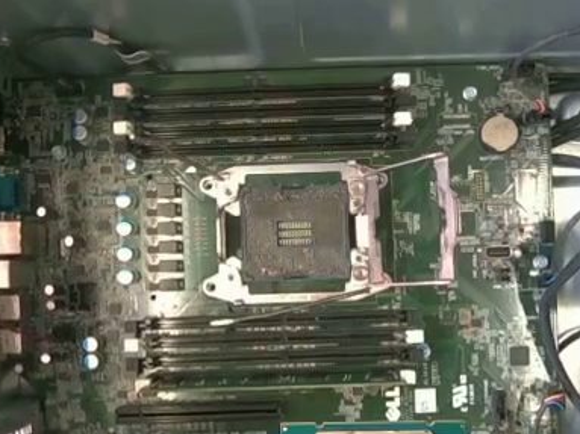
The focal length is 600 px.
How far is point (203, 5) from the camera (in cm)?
25.9
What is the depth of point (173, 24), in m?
0.28
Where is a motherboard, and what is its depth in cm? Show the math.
Pixel: (259, 253)
Opposite edges: (24, 325), (534, 309)
Size in pixels = √((534 - 24)² + (325 - 309)²) = 510 px
Real size ≈ 28.1 cm
Depth = focal length × real size / size in pixels = 600 × 28.1 / 510 = 33.1 cm
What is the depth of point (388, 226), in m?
0.33
